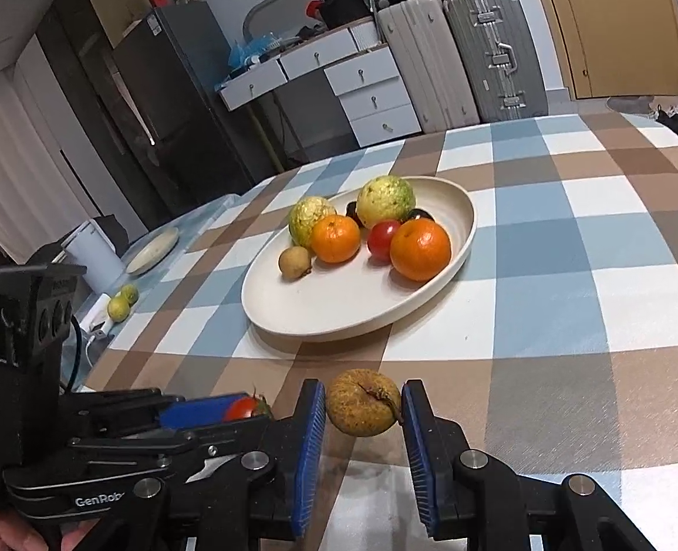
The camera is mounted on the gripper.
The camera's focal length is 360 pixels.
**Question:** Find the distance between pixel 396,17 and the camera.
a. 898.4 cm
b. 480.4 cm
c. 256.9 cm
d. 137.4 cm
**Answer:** d. 137.4 cm

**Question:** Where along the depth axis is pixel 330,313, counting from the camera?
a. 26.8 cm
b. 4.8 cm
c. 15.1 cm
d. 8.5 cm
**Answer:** a. 26.8 cm

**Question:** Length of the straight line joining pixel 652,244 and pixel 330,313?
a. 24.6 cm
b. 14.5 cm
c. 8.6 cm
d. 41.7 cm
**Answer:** a. 24.6 cm

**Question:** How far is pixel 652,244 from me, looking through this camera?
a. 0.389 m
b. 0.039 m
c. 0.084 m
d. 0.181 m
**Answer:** d. 0.181 m

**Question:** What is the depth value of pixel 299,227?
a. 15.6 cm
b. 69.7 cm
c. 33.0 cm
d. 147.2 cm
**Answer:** c. 33.0 cm

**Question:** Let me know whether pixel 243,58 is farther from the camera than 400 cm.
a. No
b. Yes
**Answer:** a. No

